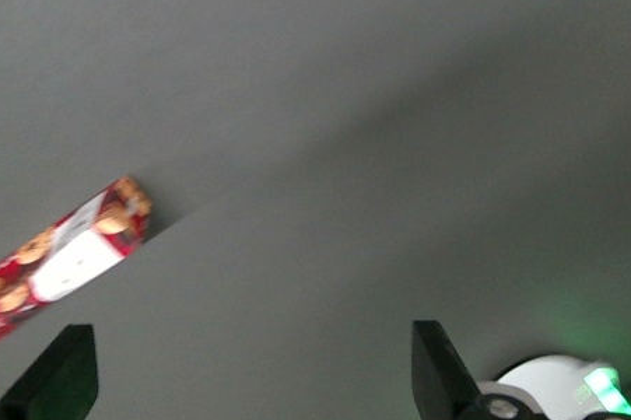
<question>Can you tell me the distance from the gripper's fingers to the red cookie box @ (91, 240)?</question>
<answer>33.4 cm</answer>
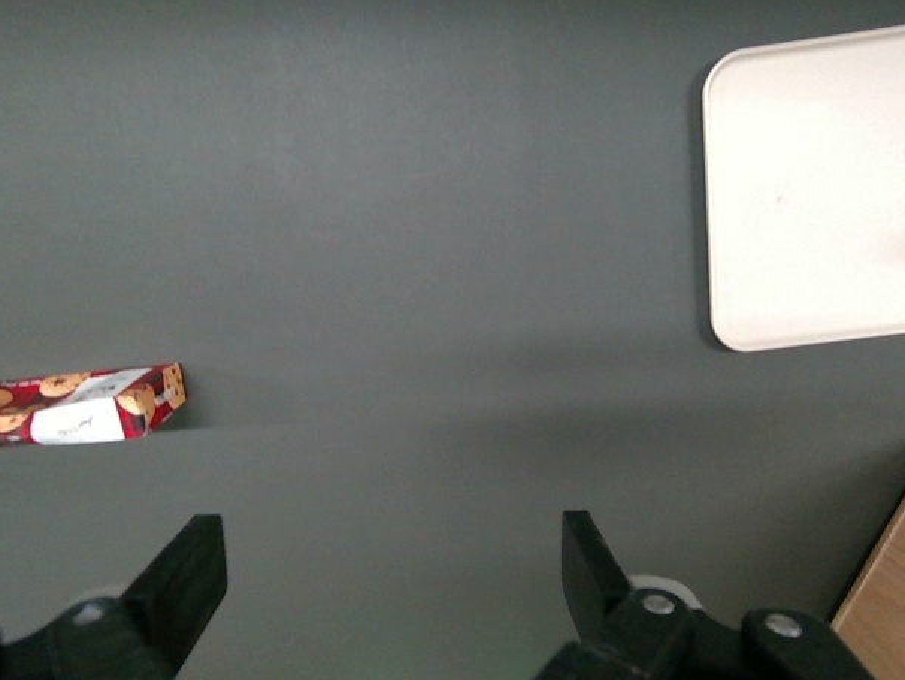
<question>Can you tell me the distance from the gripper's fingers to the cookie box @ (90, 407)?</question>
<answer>42.9 cm</answer>
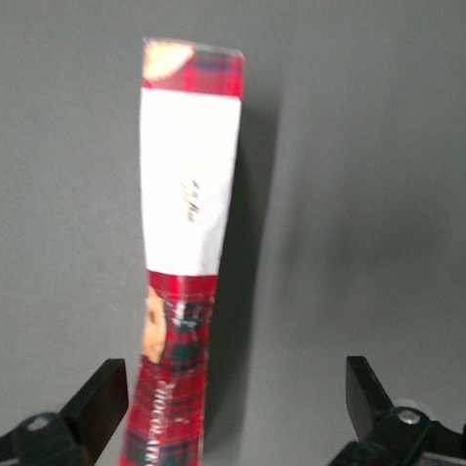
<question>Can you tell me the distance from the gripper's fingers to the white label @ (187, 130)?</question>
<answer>9.8 cm</answer>
